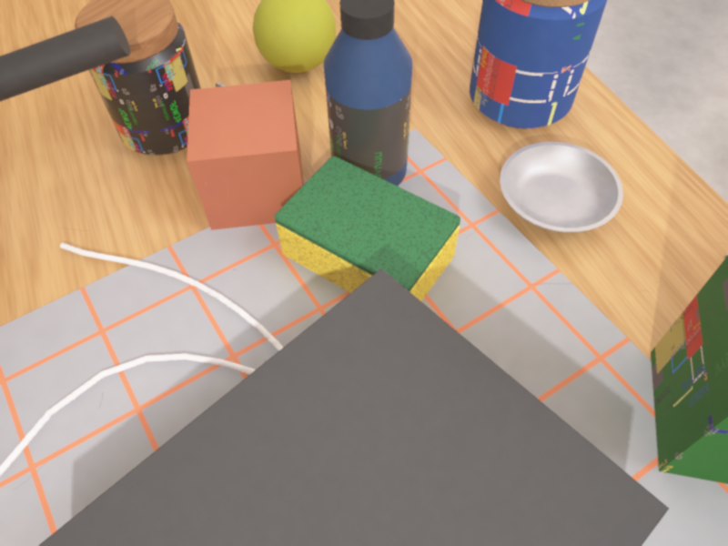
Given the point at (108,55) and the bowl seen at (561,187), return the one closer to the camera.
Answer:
point at (108,55)
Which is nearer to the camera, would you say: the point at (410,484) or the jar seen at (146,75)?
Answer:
point at (410,484)
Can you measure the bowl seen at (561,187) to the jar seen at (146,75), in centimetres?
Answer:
28.2
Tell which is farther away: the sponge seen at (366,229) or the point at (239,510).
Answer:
sponge seen at (366,229)
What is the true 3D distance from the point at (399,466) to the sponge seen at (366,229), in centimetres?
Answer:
14.9
